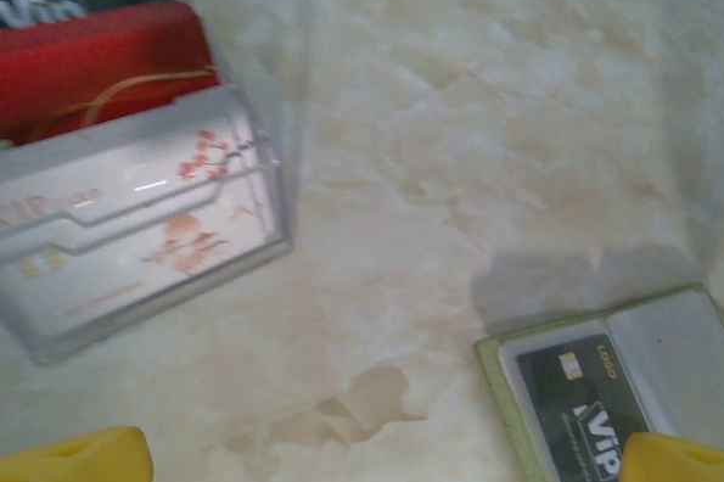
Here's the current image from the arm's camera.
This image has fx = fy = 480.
In the photo, the black credit card at [28, 5] appears, relative to the dark grey VIP card at [577, 386], more to the left.
The dark grey VIP card at [577, 386] is the target; the vertical direction the black credit card at [28, 5] needs to travel in the image is down.
